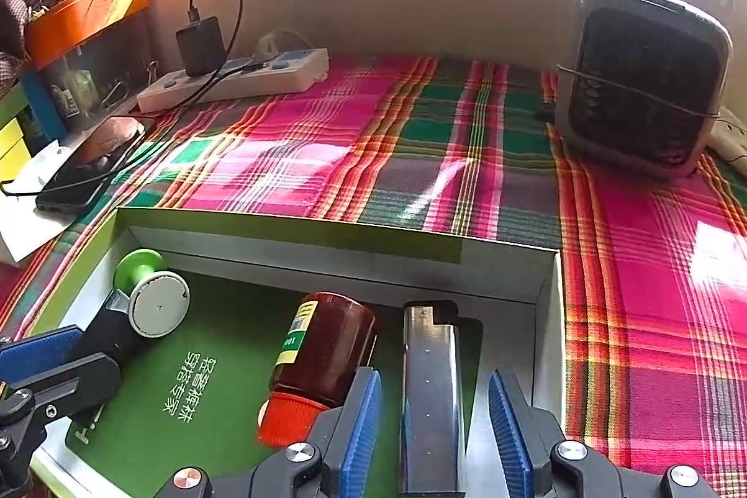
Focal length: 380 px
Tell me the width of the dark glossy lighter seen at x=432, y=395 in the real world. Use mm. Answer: about 20 mm
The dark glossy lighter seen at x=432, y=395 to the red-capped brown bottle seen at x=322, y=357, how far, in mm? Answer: about 41 mm
